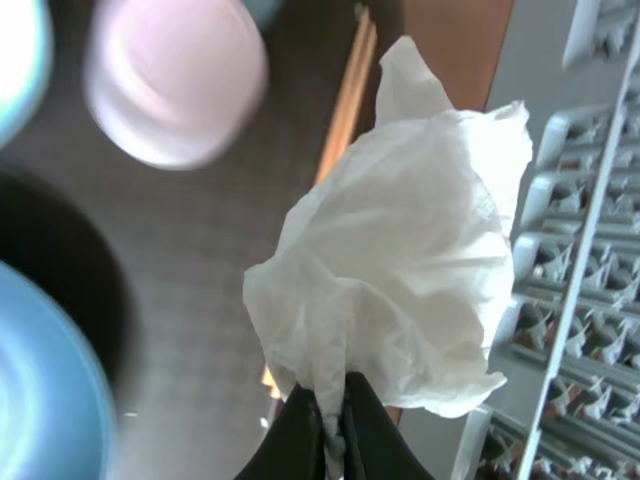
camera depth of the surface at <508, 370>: 25.5 centimetres
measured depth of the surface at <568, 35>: 27.3 centimetres
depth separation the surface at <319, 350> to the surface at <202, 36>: 15.5 centimetres
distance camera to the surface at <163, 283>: 24.1 centimetres
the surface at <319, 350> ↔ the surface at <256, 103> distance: 20.1 centimetres
